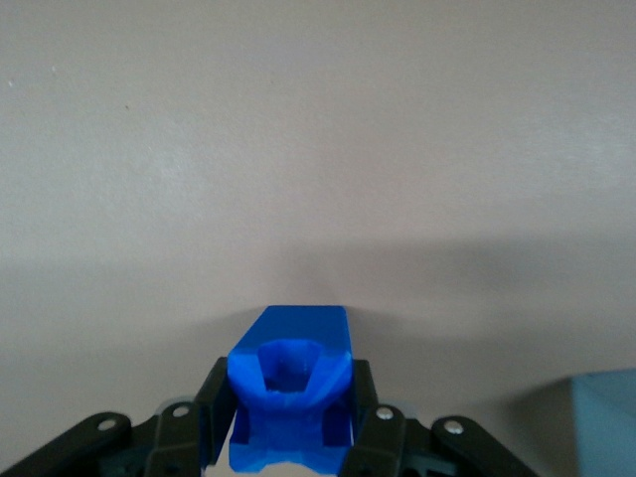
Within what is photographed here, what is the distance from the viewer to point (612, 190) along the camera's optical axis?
8.34 inches

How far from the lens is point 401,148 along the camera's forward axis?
0.212 meters

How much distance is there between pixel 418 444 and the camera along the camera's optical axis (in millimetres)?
100

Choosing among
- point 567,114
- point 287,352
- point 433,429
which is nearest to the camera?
point 433,429

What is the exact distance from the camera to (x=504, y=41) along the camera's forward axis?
207mm

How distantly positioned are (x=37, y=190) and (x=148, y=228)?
2.64 inches

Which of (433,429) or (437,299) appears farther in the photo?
(437,299)

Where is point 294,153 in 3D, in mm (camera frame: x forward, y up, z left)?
(212, 47, 15)

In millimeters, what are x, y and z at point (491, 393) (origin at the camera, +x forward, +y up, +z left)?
(220, -89, -98)

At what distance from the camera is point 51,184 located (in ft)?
0.704

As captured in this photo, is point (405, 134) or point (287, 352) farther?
point (405, 134)

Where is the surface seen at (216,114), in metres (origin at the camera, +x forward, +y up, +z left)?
(0.211, 0.069, 0.059)

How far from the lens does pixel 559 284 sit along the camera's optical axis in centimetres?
21.6

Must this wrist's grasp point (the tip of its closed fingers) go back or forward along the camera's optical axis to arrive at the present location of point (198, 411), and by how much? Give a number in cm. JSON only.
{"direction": "back", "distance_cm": 4.8}

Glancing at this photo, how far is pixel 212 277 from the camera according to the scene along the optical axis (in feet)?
0.713

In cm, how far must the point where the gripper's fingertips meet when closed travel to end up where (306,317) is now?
3.8

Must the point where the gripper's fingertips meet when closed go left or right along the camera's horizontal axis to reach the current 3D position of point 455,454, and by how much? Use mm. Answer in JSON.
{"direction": "right", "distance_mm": 43}

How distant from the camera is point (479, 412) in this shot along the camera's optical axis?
0.221 meters

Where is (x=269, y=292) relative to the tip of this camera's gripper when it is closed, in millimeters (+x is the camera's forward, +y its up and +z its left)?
(63, 23, 20)

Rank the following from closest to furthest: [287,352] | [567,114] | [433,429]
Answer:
[433,429] → [287,352] → [567,114]

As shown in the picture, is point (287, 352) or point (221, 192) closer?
point (287, 352)

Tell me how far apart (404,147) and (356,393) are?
138mm

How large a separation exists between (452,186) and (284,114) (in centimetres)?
10.1

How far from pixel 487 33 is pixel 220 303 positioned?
0.211m

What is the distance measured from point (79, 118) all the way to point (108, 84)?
0.083 feet

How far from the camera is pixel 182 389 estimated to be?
0.727 ft

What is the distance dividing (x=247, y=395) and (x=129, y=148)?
15.6cm
